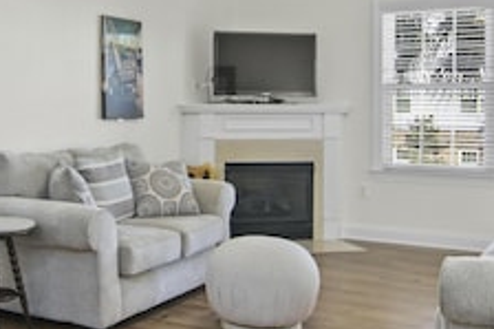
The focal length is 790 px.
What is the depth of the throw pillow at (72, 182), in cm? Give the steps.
Opposite edges: (47, 192), (91, 192)
Physical size ≈ 26.1 cm
Size in the image = 91 - 47 = 44 px
Distance from the camera = focal length × physical size / size in the image = 790 × 26.1 / 44 = 468.6 cm
